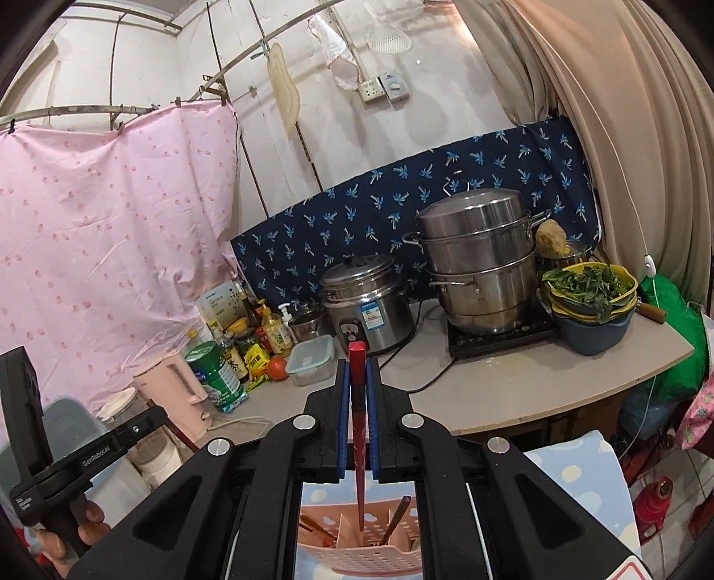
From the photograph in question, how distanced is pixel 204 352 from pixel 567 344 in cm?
97.3

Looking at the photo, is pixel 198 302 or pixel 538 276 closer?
pixel 538 276

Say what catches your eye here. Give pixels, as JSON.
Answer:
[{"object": "blue spotted cloth", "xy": [575, 473]}, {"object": "bright red chopstick", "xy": [359, 446]}]

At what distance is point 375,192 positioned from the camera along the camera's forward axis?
0.889 metres

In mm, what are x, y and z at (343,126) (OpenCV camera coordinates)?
(-61, -676, 929)

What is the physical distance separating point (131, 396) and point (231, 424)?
0.285 meters

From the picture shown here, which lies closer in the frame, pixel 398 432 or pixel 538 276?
pixel 398 432

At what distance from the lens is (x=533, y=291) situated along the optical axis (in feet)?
1.890

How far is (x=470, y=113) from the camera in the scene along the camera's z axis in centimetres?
79.5

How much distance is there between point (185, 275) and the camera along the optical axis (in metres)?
0.903

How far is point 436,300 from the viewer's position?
3.400 feet

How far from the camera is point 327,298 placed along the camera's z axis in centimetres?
80.0

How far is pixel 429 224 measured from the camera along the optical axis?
584mm

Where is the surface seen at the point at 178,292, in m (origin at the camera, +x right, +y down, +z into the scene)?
(-0.672, -0.028, 0.875)

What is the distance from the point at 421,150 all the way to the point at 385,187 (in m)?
0.226

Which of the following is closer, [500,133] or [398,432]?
[398,432]

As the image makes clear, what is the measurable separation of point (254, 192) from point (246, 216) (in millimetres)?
118

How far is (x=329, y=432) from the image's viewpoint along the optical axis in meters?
0.075
